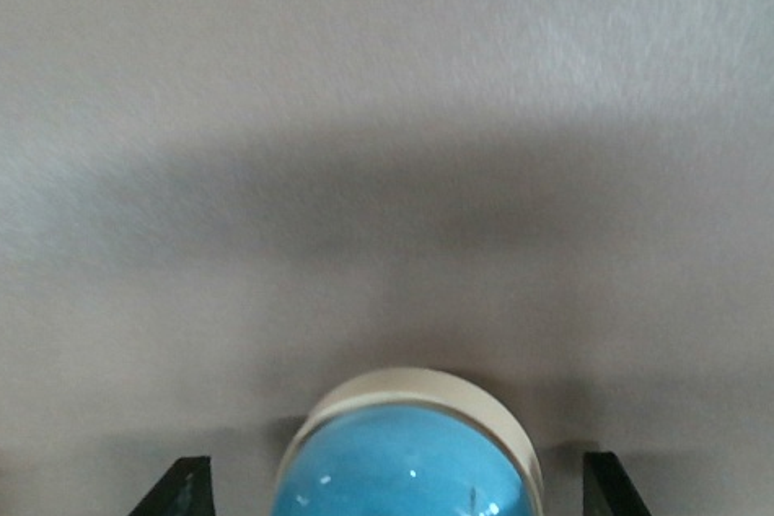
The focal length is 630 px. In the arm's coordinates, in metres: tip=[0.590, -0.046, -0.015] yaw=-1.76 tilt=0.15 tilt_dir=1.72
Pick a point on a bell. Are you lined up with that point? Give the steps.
Bell: at (403, 503)
Going straight down, the gripper lands at: (397, 466)
Offset right in the picture ≈ 0.009 m
Offset up in the picture ≈ 0.015 m (as if seen from straight overhead; perspective puts the point's pixel below the landing spot)
Picture right, in the arm's axes = (cos(yaw), sin(yaw)) = (cos(-1.76), sin(-1.76)) = (-0.188, -0.982)
Picture up, in the arm's axes = (-sin(yaw), cos(yaw)) = (0.982, -0.188)
Move = offset right × picture right + offset up × picture up = 0.009 × (-0.188, -0.982) + 0.015 × (0.982, -0.188) = (0.013, -0.012) m
Target = tip + move = (0.590, -0.046) + (0.013, -0.012) = (0.603, -0.058) m
Distance to move = √(0.013² + (-0.012)²) = 0.018 m
Lined up (within 0.02 m)? 0.018 < 0.02, so yes
